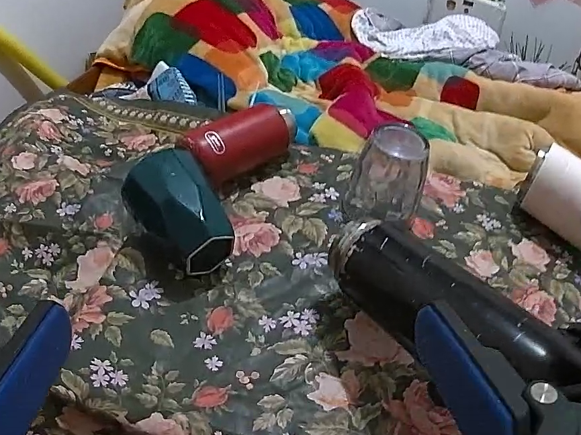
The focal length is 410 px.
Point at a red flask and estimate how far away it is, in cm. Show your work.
Location: (236, 141)
Endpoints: (230, 113), (257, 167)
Span in pixels = sqrt((257 - 230)^2 + (167 - 113)^2) = 60 px
Physical span ≈ 6.0 cm
Distance from the camera = focal length * physical span / span in pixels = 410 * 6.0 / 60 = 41.0 cm
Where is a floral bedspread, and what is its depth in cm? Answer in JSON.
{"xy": [176, 360], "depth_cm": 26.9}
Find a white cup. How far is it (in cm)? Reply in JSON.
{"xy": [565, 192], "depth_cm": 32.8}
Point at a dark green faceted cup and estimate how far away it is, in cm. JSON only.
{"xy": [179, 212], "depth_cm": 30.4}
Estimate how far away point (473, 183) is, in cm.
42.7
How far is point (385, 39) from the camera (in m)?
1.00
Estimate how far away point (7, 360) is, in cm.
7.9
